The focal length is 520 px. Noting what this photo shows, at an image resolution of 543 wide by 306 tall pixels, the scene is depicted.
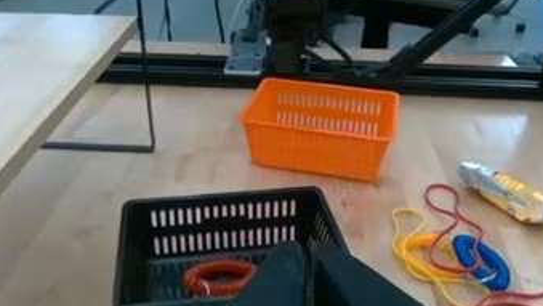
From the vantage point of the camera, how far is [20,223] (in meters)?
0.45

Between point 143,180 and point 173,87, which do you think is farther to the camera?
point 173,87

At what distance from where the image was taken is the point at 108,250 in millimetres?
422

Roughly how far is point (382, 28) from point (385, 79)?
0.29m

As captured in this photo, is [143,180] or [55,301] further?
[143,180]

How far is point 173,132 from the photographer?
599 millimetres

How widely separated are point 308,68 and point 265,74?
0.06 metres

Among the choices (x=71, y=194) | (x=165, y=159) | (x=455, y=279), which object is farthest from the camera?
(x=165, y=159)

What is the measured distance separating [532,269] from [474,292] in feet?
0.20

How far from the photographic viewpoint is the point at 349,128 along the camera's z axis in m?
0.59

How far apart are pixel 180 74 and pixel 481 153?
0.40 metres

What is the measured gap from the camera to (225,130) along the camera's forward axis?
1.987 ft

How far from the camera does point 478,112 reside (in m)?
0.66

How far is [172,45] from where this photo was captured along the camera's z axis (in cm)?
83.5

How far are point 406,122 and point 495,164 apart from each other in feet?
0.39

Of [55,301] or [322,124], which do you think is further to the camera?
[322,124]

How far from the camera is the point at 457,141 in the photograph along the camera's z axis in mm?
597

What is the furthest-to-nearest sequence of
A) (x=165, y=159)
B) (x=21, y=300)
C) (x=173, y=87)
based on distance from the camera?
(x=173, y=87) → (x=165, y=159) → (x=21, y=300)

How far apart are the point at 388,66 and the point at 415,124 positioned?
0.358 ft

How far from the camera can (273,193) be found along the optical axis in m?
0.41

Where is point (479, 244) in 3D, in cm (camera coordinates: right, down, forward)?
(16.8, 7.4, 42.3)

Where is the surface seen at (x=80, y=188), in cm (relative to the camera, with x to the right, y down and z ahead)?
(-18.6, 3.4, 49.8)

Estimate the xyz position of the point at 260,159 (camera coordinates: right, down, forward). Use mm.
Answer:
(-12, 7, 533)
